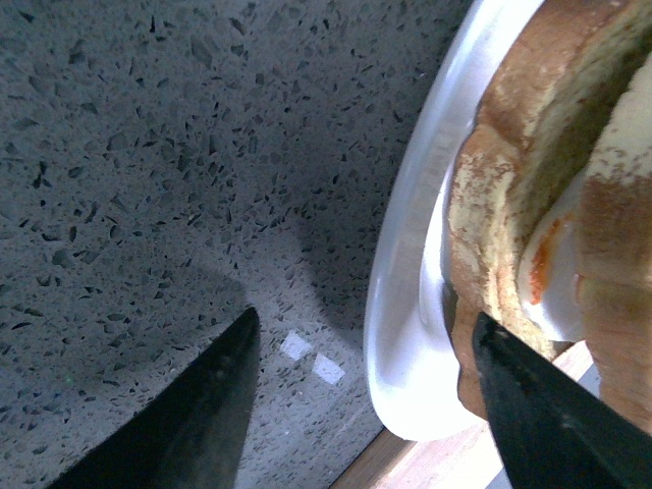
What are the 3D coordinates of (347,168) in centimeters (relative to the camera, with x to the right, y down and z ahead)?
(0.5, -2.0, 10.0)

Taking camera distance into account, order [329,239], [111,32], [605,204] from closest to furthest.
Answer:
1. [111,32]
2. [605,204]
3. [329,239]

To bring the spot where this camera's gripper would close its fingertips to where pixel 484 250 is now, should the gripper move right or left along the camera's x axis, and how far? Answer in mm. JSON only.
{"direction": "right", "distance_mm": 36}

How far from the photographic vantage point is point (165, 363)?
9.8cm

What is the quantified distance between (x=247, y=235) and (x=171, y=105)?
3.3cm

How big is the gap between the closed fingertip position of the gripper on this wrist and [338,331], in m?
0.03

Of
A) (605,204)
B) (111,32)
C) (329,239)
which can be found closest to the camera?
(111,32)

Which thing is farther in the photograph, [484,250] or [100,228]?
[484,250]

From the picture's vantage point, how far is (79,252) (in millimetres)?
73

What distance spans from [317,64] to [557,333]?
0.12 metres

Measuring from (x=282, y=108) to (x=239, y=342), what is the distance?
4.9 centimetres

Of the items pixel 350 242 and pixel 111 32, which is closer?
pixel 111 32

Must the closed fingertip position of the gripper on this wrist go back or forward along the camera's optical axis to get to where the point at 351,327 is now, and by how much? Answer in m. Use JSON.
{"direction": "forward", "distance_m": 0.036}

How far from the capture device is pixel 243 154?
0.271 ft

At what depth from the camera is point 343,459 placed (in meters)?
0.19

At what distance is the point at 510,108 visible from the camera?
0.10 m

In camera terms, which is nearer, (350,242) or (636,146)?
(636,146)

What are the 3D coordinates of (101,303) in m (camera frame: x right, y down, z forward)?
(-0.045, 0.010, 0.081)

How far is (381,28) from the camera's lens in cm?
8.7

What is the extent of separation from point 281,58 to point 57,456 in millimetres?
101

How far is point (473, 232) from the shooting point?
0.388 feet

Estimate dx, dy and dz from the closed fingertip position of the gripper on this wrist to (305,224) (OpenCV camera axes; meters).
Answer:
(-0.015, -0.025, 0.000)

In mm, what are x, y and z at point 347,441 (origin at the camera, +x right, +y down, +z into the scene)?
(10, 85, 181)

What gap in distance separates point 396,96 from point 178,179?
0.06 m

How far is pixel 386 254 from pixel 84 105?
0.06 metres

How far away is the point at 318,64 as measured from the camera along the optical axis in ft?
0.27

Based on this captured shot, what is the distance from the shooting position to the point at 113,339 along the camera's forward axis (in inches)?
3.40
